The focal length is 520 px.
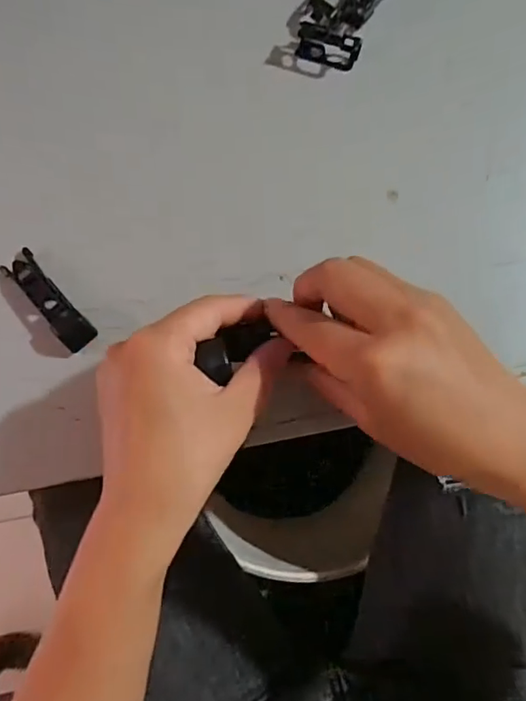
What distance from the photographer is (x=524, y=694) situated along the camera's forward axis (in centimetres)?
37.3

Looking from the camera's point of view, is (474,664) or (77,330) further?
(474,664)

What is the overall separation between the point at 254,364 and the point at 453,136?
65.8cm

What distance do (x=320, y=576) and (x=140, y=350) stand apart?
34.7 cm

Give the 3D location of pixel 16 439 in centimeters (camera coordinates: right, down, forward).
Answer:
(-13.7, 5.0, 28.9)

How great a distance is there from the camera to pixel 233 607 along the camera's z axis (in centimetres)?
41.4

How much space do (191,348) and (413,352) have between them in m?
0.094

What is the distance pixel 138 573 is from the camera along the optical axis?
21.4 centimetres

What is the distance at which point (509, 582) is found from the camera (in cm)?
38.0

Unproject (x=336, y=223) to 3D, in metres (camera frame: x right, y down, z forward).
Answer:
(0.049, -0.085, 0.348)

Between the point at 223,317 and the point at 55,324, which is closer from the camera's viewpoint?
the point at 223,317

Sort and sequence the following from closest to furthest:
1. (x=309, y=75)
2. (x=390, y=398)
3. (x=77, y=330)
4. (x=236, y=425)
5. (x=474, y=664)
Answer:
(x=390, y=398) → (x=236, y=425) → (x=77, y=330) → (x=309, y=75) → (x=474, y=664)

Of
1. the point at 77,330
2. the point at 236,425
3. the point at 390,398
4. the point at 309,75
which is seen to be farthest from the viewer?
the point at 309,75

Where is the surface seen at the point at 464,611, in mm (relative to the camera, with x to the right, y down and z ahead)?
(152, 197, 386)

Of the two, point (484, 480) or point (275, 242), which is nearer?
point (484, 480)

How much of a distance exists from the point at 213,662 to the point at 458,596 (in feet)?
0.630

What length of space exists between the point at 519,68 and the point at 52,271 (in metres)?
0.661

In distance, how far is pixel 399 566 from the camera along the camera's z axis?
0.416 meters

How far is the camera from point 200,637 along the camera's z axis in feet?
1.286

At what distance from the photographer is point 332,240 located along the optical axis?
0.347 m

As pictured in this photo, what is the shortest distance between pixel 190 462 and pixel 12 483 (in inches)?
5.21

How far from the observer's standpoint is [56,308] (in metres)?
0.294

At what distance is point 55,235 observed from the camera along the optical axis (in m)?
0.321
